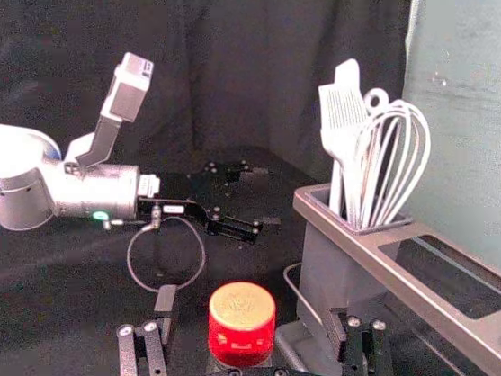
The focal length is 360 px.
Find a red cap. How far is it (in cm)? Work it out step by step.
Pixel: (241, 307)
Edges: (209, 324), (274, 324)
Size in pixels = 274 - 209 = 65 px
True size ~ 2.8 cm
Depth = focal length * true size / size in pixels = 360 * 2.8 / 65 = 15.5 cm
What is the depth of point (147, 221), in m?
0.386
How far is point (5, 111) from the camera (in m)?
0.690
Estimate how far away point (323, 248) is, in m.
0.263
